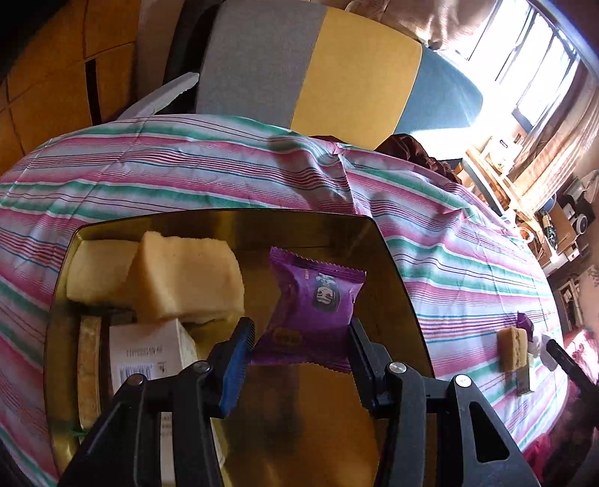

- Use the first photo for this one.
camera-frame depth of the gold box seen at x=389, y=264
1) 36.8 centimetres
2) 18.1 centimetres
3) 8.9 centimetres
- 2
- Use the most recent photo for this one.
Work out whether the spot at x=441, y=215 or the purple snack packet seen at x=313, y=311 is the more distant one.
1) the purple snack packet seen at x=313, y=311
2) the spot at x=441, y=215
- 2
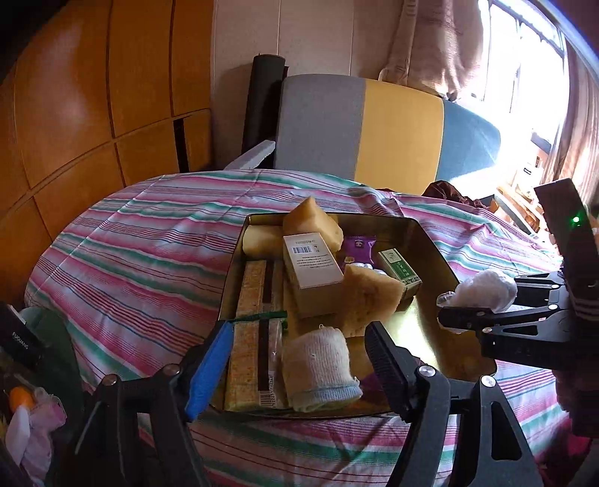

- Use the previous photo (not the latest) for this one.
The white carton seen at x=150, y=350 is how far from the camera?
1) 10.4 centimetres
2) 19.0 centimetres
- 1
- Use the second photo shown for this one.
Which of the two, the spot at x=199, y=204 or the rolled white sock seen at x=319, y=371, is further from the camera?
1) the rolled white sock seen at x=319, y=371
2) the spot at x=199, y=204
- 2
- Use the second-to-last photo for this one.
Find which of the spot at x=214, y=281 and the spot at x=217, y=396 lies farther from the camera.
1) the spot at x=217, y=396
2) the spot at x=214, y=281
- 2
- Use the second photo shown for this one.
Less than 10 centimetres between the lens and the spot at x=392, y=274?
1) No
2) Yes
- 1
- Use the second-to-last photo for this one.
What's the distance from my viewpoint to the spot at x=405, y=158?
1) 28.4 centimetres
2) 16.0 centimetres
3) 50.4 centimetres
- 3
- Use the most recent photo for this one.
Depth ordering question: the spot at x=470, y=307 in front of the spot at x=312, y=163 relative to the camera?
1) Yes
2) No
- 1
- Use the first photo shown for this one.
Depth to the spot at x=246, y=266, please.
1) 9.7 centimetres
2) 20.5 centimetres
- 2
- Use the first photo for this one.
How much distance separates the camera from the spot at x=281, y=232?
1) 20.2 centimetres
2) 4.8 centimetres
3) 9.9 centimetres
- 1
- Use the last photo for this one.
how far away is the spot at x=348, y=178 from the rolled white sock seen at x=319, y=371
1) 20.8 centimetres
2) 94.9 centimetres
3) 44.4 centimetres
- 2
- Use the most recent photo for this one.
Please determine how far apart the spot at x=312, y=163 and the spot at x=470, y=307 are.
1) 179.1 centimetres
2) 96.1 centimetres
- 2
